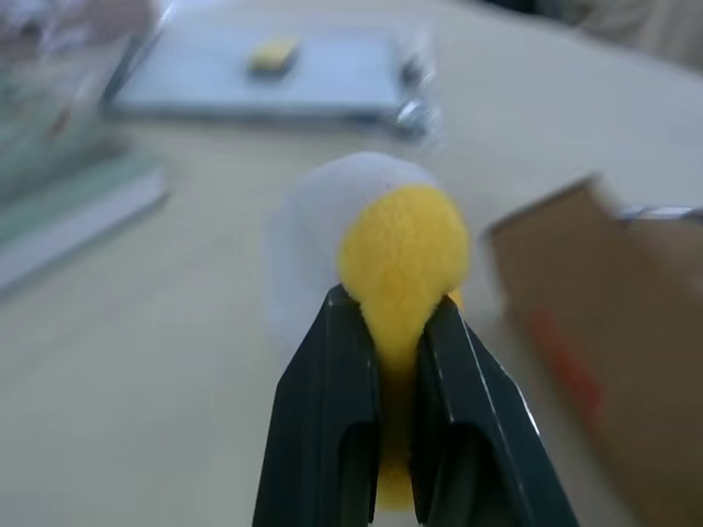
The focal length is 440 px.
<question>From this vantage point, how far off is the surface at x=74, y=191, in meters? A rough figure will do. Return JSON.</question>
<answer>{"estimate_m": 0.29}</answer>
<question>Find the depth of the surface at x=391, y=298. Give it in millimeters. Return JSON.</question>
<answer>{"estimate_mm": 67}</answer>
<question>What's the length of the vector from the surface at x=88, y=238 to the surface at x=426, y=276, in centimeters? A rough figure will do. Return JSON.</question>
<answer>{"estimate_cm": 27}</answer>
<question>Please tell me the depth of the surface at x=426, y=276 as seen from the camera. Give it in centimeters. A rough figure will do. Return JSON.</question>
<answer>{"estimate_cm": 7}</answer>
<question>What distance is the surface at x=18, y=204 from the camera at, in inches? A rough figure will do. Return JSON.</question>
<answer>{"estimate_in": 11}</answer>
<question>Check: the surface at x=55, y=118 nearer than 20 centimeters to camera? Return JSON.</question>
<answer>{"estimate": false}</answer>
